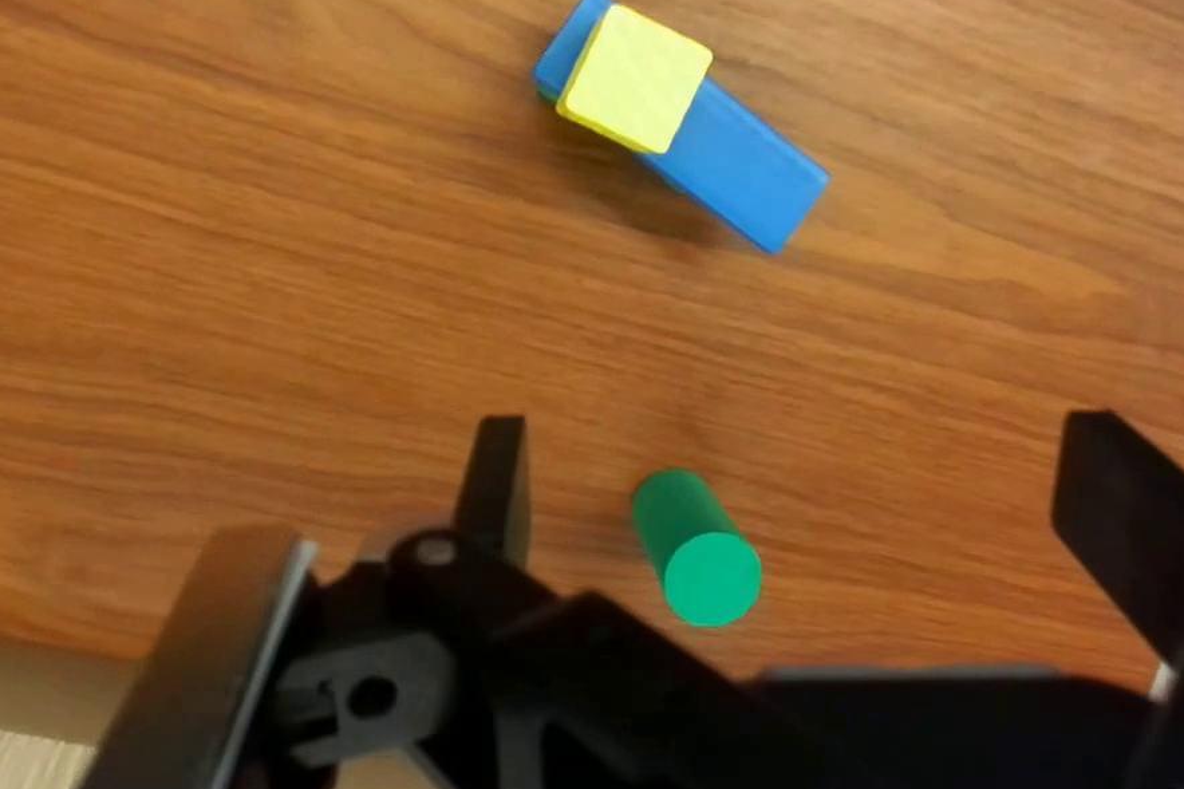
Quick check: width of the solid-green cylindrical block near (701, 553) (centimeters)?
The real-world width of the solid-green cylindrical block near (701, 553) is close to 2.8 centimetres.
